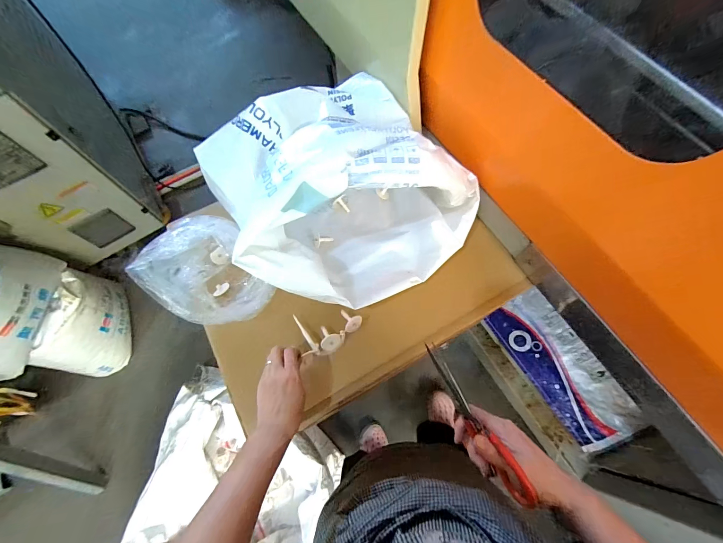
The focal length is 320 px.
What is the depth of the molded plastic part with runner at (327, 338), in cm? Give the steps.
Edge pixels: (296, 323), (362, 317)
True size ≈ 11.4 cm
Size in pixels = √((362 − 296)² + (323 − 317)²) = 66 px
Depth = focal length × true size ÷ size in pixels = 320 × 11.4 ÷ 66 = 55.3 cm
